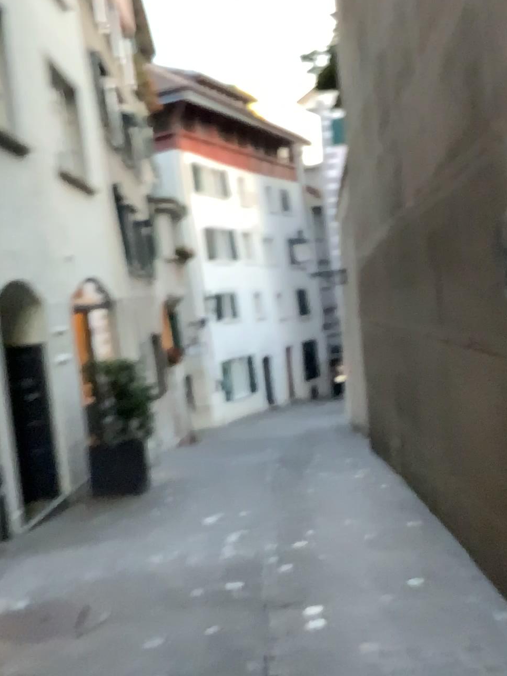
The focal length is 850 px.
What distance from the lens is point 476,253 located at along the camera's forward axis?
392 centimetres

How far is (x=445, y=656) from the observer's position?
11.6 ft

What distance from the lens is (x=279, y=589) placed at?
4731 mm

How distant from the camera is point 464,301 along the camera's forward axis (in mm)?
4263

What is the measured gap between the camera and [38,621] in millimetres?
4601

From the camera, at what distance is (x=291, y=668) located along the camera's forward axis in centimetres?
361

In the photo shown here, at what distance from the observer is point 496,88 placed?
3295 mm

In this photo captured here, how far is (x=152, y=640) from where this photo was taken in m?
4.12

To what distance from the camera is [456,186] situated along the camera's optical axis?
420 cm

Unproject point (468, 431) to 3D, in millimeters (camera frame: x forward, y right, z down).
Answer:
(4403, 1114, 484)
